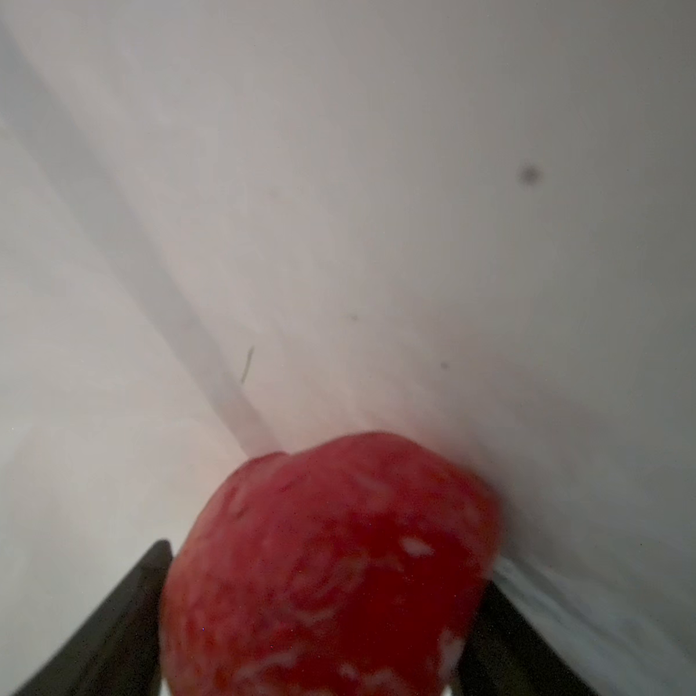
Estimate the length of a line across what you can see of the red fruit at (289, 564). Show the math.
Actual size ≈ 6.2 cm
Endpoints: (172, 564), (490, 564)
Size in pixels = 490 − 172 = 318 px
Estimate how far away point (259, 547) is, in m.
0.070
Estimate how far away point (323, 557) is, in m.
0.067
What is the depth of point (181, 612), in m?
0.071
